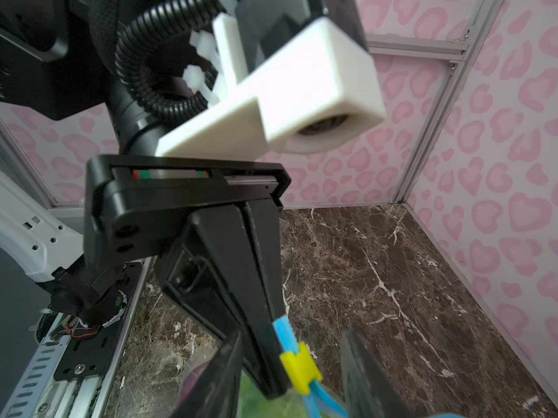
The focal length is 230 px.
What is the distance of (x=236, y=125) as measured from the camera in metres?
0.088

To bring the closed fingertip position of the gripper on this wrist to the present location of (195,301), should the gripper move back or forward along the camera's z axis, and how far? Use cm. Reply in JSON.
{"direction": "forward", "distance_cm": 3.0}

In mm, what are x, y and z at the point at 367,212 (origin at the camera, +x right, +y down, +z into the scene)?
(265, 11, 692)

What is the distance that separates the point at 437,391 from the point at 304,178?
1.753 feet

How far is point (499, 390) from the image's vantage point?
376mm

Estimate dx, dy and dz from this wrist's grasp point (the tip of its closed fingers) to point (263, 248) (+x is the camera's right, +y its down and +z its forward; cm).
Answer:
(-1.1, -3.3, 1.5)

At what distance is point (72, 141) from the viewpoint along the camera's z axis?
0.571 metres

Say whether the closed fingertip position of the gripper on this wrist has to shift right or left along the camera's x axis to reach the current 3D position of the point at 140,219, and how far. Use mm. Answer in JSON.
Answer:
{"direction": "left", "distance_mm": 54}

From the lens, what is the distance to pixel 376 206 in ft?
2.346

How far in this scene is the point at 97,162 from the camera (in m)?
0.088

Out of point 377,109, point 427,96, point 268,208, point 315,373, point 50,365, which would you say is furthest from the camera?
point 427,96

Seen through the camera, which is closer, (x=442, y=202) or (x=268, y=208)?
(x=268, y=208)

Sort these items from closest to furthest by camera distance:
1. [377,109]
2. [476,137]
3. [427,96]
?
[377,109], [476,137], [427,96]

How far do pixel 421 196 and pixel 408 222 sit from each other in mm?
95

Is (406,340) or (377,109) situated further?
(406,340)

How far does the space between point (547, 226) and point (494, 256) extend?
0.378ft

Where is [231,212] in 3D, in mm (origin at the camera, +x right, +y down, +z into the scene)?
(-21, 2, 105)

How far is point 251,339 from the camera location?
0.102 metres

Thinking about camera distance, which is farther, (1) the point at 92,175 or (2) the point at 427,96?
(2) the point at 427,96

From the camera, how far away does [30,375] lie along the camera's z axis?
1.229ft

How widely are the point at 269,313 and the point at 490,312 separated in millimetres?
632

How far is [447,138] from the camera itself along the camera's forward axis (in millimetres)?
602

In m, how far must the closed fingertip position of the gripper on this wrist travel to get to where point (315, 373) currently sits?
0.016

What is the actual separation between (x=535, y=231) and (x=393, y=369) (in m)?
0.361

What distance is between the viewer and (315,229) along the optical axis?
24.92 inches

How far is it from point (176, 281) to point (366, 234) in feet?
1.914

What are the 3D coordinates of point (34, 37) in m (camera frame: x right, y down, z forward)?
(-0.132, -0.087, 0.135)
